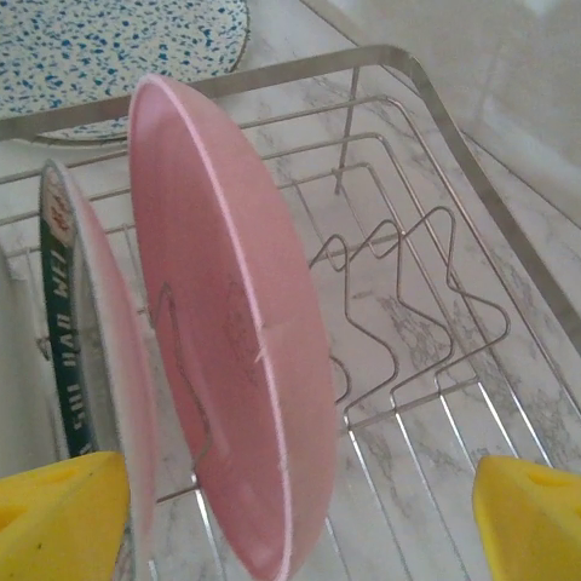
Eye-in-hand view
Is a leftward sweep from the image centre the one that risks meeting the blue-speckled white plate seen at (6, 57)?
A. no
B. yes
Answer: B
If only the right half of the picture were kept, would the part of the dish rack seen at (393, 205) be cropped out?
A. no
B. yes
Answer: A
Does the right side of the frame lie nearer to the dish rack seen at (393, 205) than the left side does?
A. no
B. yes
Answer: B
